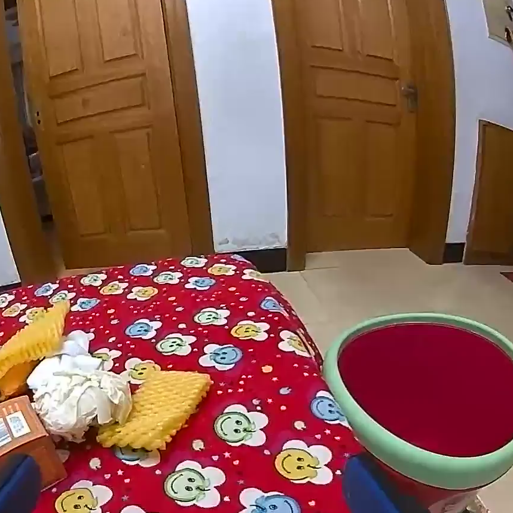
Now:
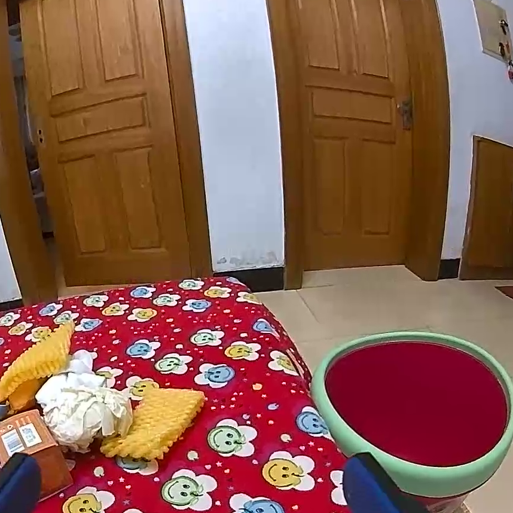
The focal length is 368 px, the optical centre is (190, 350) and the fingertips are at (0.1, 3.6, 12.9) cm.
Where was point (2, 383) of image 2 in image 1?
out of view
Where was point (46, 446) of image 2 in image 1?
[36, 437]
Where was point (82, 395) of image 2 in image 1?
[76, 379]
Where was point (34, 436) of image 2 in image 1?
[22, 425]
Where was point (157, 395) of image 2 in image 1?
[159, 378]
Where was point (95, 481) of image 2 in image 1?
[91, 474]
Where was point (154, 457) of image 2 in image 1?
[155, 447]
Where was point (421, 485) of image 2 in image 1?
[444, 477]
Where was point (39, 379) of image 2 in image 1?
[31, 363]
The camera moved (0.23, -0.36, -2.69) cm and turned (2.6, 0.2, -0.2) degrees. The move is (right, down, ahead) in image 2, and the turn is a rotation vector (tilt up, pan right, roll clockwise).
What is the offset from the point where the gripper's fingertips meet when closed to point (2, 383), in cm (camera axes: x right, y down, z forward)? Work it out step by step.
Same point in image 1: out of view, so can't triangulate
Estimated depth ≈ 30.7 cm
Right of the camera ≈ -17.3 cm
Down from the camera ≈ 3.0 cm
From the fingertips = (right, down, depth) - fingertips = (-17.3, 3.0, 30.7) - (0.1, 3.6, 12.9) = (-17.4, -0.6, 17.8) cm
Between the fingers? no
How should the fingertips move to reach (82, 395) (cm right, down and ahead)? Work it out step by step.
Same point in image 1: (76, 379)
Lens distortion: small
Without the rotation = (76, 379) rotated by (-2.6, -0.2, 0.2) degrees = (74, 396)
Shift in x = 74 - 82 = -8 px, too small to triangulate
Estimated depth ≈ 26.9 cm
Right of the camera ≈ -8.1 cm
Down from the camera ≈ 3.4 cm
From the fingertips = (right, down, depth) - fingertips = (-8.1, 3.4, 26.9) - (0.1, 3.6, 12.9) = (-8.2, -0.2, 14.0) cm
Between the fingers? no
